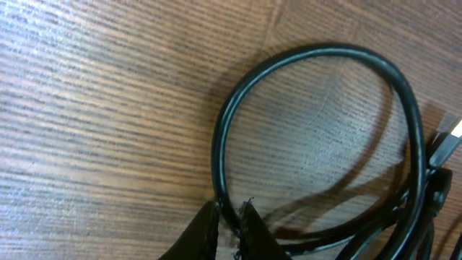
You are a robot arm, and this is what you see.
> What two moves in the plane perpendicular to the gripper's axis would put the TCP in line with the connector near (448, 138)? No need to be exact.
11 cm right / 2 cm up.
> Report the depth value at the connector near (448, 138). No need to be exact.
12 cm.
